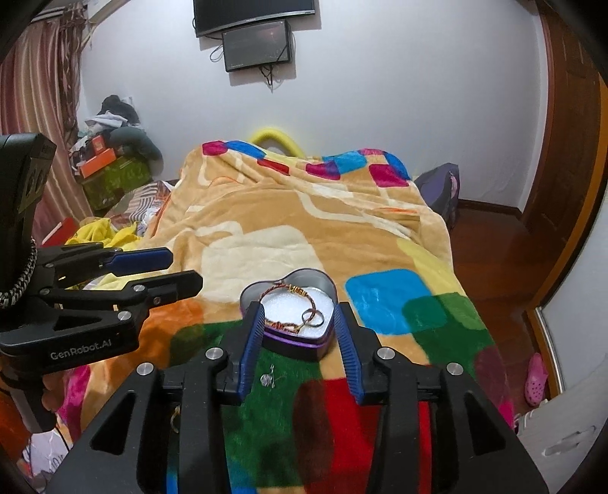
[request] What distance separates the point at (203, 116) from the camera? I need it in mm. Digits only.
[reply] 1303
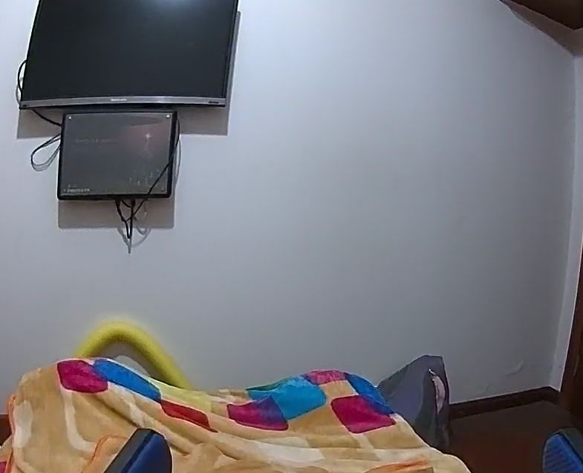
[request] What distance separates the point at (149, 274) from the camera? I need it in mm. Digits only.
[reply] 1527
